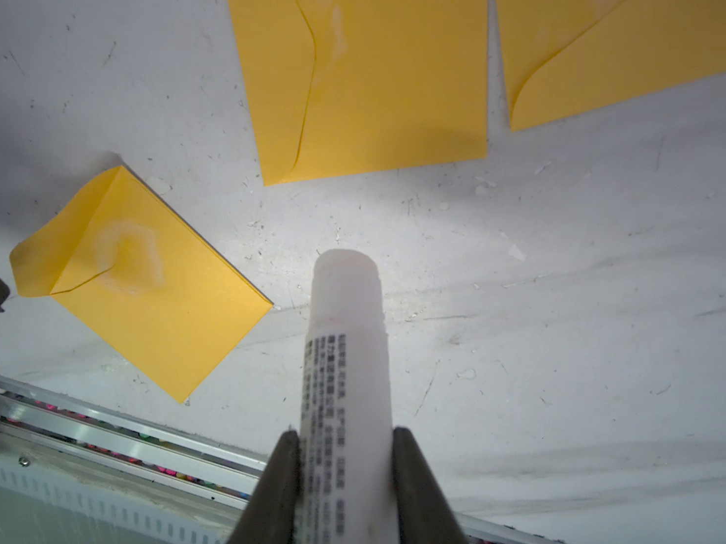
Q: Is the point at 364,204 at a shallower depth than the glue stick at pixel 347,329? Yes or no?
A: No.
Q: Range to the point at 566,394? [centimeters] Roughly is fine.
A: 20 centimeters.
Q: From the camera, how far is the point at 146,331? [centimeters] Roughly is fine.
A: 21 centimeters.
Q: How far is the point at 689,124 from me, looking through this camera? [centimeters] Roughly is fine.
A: 15 centimeters.
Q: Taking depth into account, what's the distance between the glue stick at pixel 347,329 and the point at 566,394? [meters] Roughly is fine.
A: 0.17 meters.
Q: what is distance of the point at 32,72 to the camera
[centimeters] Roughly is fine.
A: 16 centimeters.
